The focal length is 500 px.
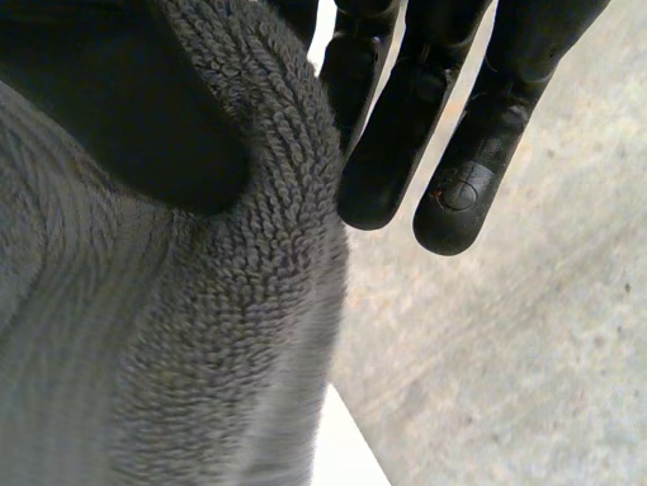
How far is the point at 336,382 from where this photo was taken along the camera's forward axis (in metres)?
0.83

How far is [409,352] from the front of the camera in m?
0.78

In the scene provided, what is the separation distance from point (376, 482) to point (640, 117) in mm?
631

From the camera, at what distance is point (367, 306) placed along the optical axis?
83.8 cm

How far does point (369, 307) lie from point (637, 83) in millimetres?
508

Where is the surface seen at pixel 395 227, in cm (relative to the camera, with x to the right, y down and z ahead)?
(12.0, -2.6, 85.2)

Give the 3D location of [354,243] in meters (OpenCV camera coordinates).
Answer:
(0.054, 0.000, 0.882)

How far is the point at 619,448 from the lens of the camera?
62.7 centimetres

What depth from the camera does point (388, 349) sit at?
2.625 feet

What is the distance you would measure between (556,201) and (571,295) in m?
0.14

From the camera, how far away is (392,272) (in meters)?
0.83

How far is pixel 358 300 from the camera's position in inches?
33.42

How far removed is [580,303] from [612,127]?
25.7 cm

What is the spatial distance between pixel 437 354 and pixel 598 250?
0.26 meters

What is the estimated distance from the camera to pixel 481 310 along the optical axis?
0.75 m

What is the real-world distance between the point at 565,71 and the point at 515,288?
13.54 inches

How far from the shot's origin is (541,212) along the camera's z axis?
745 mm

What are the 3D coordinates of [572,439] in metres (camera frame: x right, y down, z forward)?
(0.317, 0.250, 0.652)
